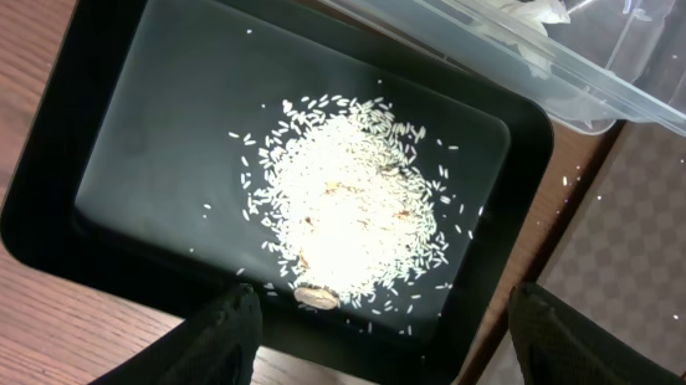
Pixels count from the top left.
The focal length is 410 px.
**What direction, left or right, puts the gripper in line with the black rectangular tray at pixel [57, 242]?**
left

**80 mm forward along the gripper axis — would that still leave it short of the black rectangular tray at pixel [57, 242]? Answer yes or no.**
yes

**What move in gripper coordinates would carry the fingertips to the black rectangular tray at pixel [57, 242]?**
left by 193 mm, down by 76 mm and forward by 121 mm

